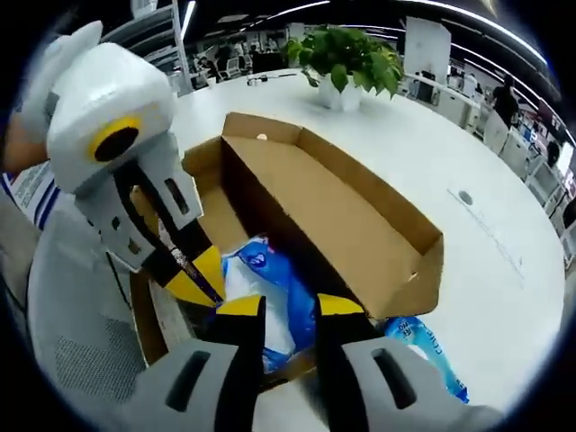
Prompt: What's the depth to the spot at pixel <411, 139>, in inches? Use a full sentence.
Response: In camera coordinates, the spot at pixel <411, 139> has a depth of 15.9 in.

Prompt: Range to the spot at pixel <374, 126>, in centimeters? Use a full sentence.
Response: The spot at pixel <374, 126> lies at roughly 44.6 cm from the camera.

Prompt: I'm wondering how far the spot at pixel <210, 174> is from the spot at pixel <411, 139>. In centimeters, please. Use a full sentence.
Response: Taking depth into account, the spot at pixel <411, 139> and the spot at pixel <210, 174> are 49.2 cm apart.

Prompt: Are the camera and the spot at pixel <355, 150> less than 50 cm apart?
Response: yes

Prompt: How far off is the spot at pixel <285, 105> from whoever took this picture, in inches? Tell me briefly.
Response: The depth of the spot at pixel <285, 105> is 22.6 in.

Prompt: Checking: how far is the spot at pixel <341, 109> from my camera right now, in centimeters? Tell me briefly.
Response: The spot at pixel <341, 109> sits 51.9 cm from the camera.

